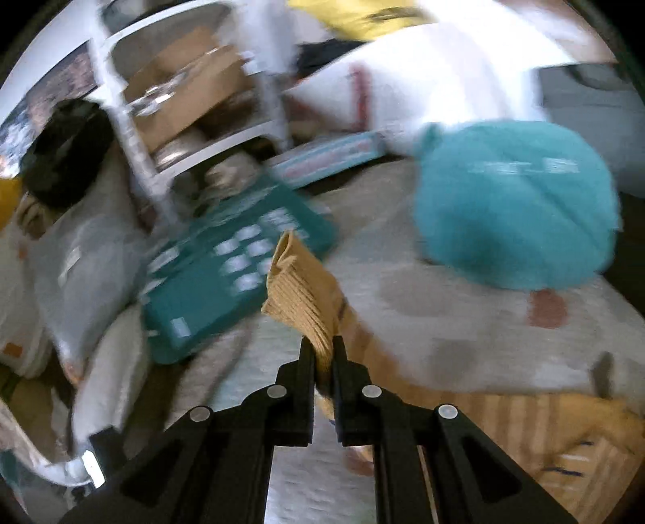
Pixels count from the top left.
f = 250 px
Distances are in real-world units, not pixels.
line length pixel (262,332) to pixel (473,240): 314 mm
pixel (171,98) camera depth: 414 mm
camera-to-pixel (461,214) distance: 278 mm
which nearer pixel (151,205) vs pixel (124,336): pixel (124,336)
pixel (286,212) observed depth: 366 mm
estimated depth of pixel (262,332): 343 mm
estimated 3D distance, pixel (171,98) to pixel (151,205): 287 mm
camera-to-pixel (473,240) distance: 271 mm
